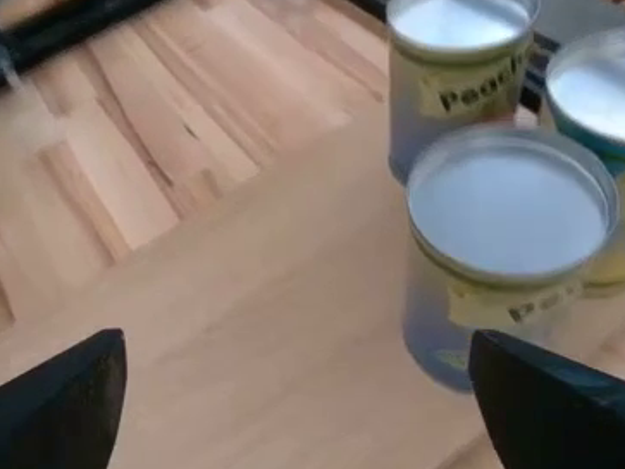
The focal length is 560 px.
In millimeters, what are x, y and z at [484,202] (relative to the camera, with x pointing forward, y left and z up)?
(204, -60, 11)

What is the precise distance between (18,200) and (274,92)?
23.3cm

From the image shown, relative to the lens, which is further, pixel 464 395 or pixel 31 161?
pixel 31 161

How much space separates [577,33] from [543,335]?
6.269ft

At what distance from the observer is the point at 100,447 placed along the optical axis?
0.087 meters

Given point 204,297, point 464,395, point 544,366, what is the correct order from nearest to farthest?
1. point 544,366
2. point 464,395
3. point 204,297

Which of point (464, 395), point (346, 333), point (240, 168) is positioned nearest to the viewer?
point (464, 395)

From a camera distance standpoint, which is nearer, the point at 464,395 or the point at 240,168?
the point at 464,395

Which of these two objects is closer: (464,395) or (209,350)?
(464,395)

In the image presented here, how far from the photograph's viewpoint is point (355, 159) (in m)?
0.357

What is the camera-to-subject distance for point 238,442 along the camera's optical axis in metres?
0.255

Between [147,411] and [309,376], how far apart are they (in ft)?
0.270

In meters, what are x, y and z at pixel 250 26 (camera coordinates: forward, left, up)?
(0.547, 0.062, 0.202)

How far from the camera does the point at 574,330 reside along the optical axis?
273 millimetres

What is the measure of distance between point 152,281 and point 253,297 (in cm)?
6.3

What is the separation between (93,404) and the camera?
0.084 m

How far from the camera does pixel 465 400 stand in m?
0.257

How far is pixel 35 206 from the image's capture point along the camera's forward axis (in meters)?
0.432

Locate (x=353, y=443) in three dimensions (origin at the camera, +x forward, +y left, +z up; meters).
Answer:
(0.249, -0.018, -0.093)

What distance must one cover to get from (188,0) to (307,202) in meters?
0.371

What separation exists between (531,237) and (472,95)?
10.1 cm

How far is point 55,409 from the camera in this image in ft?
0.235

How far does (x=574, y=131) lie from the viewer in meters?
0.219
